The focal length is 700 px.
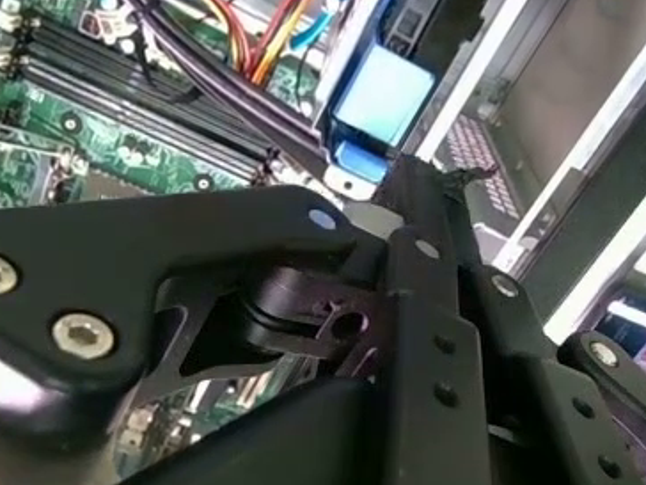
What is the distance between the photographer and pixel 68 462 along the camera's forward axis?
0.074m

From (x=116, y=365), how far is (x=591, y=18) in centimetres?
29.3

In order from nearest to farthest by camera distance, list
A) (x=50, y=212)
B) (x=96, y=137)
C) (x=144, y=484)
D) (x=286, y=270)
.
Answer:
1. (x=144, y=484)
2. (x=50, y=212)
3. (x=286, y=270)
4. (x=96, y=137)

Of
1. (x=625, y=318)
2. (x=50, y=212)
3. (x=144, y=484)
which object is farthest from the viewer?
(x=625, y=318)

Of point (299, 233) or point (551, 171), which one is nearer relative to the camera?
point (299, 233)

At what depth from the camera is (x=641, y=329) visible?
17.15 inches

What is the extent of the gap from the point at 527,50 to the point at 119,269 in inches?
12.80

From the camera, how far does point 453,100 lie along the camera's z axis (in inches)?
8.82

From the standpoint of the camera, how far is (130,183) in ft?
1.293

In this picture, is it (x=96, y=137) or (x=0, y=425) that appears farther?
(x=96, y=137)

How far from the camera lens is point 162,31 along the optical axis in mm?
293

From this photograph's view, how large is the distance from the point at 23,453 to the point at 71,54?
321 millimetres

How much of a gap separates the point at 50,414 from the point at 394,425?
35 millimetres

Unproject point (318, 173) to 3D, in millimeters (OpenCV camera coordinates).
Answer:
(-2, -30, 310)

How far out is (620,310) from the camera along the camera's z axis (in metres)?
0.429

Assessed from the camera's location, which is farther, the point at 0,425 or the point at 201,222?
the point at 201,222

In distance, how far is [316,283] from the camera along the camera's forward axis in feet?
0.358

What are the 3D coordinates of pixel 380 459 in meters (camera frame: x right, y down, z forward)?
(0.006, 0.022, 0.072)

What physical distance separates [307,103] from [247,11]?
2.25 inches

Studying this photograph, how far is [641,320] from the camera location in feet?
1.420

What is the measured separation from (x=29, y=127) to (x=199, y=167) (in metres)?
0.091

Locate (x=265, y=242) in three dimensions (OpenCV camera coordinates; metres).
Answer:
(-0.008, 0.000, 0.101)

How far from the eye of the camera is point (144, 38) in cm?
33.7
